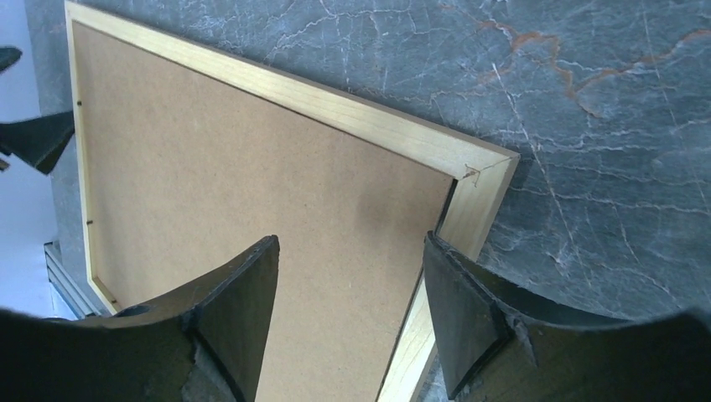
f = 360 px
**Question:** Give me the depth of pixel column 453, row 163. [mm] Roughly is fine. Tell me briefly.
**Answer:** Roughly 146 mm.

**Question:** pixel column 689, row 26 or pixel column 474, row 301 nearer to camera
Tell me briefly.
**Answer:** Pixel column 474, row 301 is closest.

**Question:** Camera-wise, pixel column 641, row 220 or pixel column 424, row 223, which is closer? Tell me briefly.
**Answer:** Pixel column 641, row 220 is nearer the lens.

